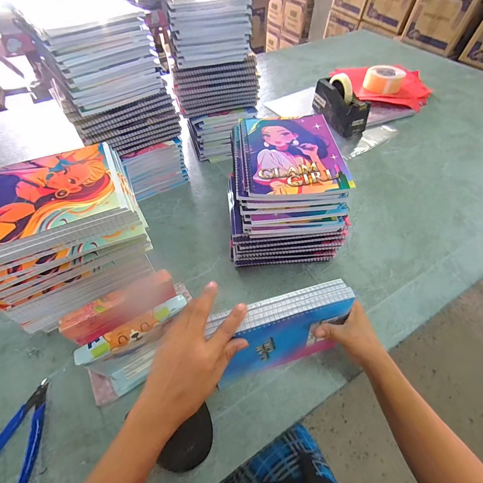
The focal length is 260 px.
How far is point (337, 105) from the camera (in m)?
0.75
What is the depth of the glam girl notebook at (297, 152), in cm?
40.8
